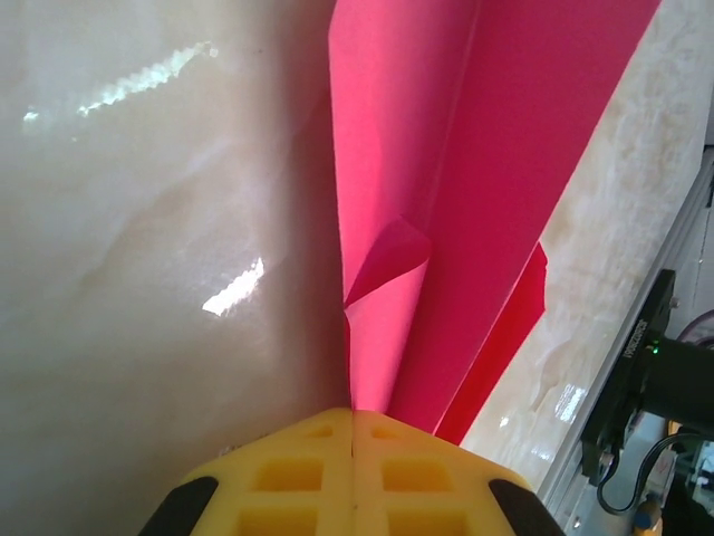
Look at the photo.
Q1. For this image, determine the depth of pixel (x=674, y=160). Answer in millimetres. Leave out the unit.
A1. 332

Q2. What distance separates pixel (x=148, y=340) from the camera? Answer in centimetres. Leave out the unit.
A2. 6.9

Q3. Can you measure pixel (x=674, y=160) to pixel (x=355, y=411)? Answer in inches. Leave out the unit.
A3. 14.4

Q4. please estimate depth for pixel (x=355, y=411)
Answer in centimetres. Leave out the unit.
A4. 8.8

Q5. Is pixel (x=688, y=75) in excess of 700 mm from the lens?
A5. No

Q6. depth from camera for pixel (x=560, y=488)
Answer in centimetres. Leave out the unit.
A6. 28.7

